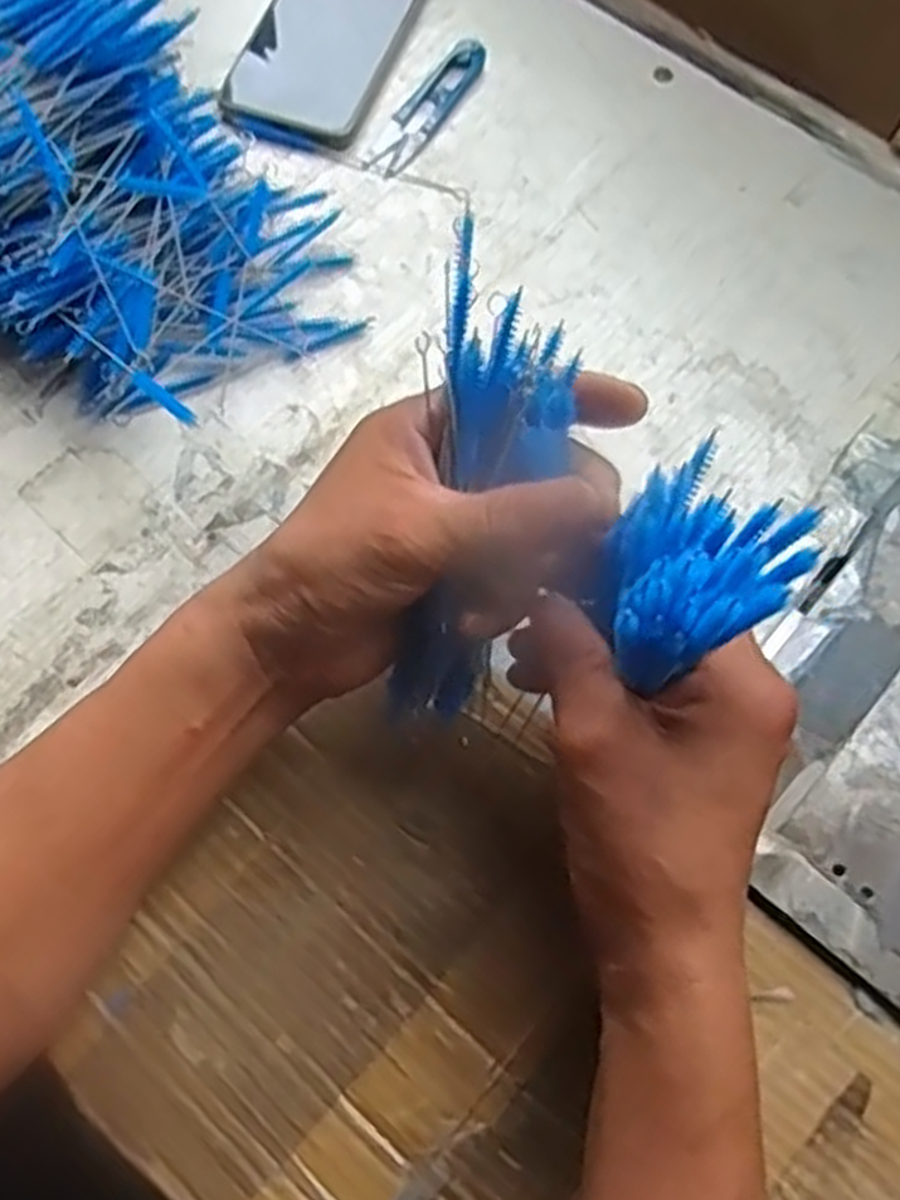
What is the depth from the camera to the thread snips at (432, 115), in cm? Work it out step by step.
Opposite edges: (481, 43), (371, 168)
Real size across the line of sight ≈ 9.0 cm
Size in the image = √((481 − 371)² + (168 − 43)²) = 167 px
Focal length ≈ 1010 px
Depth = focal length × real size ÷ size in the image = 1010 × 9.0 ÷ 167 = 54.4 cm
